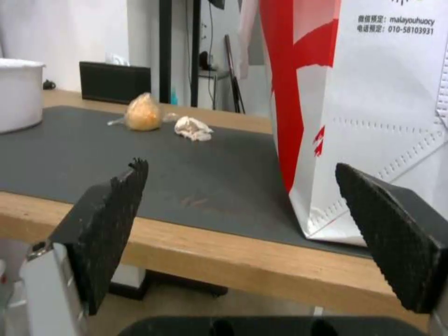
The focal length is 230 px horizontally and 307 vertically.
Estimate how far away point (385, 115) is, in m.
0.207
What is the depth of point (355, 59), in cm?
20.5
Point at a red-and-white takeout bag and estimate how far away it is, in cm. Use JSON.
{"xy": [373, 116], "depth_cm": 20.9}
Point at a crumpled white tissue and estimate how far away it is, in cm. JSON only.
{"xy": [192, 129], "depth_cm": 53.1}
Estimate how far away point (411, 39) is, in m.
0.193
